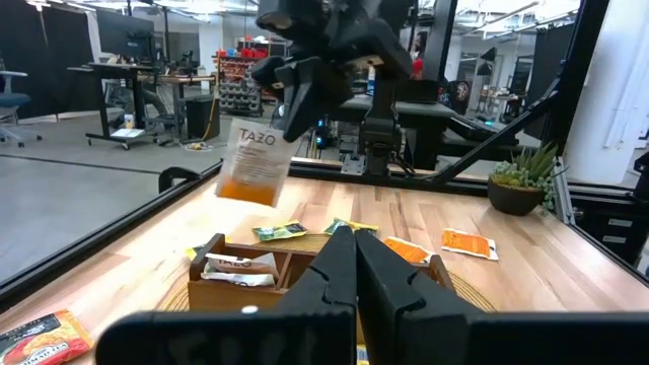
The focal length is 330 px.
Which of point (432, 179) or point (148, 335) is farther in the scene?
point (432, 179)

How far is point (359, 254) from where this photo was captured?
8.6 cm

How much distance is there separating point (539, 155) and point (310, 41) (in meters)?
0.638

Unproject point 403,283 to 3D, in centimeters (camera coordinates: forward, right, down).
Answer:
(6.9, 1.6, 2.0)

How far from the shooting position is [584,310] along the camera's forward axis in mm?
430

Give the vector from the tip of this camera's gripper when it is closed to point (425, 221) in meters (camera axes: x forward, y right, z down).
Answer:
(0.532, 0.181, 0.050)

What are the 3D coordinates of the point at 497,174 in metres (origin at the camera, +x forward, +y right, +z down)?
(0.749, 0.390, -0.026)

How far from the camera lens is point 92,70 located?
133.97 inches

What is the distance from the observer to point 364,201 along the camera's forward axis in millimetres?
712

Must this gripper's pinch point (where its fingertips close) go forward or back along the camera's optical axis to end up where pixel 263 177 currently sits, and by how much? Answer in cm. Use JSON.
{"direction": "forward", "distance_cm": 19.1}

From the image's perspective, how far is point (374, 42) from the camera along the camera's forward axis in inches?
10.52

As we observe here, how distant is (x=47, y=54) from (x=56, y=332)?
15.693 feet

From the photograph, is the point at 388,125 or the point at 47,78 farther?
the point at 47,78

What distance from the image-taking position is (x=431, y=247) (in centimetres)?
55.3

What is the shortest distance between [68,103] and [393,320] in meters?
5.213

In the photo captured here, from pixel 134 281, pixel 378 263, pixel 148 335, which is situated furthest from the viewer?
pixel 134 281

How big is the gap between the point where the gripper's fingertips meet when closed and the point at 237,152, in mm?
211

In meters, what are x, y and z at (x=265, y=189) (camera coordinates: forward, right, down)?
(0.303, -0.057, 0.003)

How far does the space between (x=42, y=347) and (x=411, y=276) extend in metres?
0.374

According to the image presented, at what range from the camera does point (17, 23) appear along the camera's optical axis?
3.446m

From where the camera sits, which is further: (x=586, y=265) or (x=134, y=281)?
(x=586, y=265)

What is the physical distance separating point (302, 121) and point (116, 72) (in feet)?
13.302

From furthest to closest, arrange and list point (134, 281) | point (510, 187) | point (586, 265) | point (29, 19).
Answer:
1. point (29, 19)
2. point (510, 187)
3. point (586, 265)
4. point (134, 281)

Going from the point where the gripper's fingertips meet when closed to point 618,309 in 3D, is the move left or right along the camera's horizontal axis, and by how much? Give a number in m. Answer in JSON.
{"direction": "right", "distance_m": 0.380}

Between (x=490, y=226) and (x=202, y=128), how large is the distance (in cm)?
378.1

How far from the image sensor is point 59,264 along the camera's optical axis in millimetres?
414

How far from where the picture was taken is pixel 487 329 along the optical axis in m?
0.037
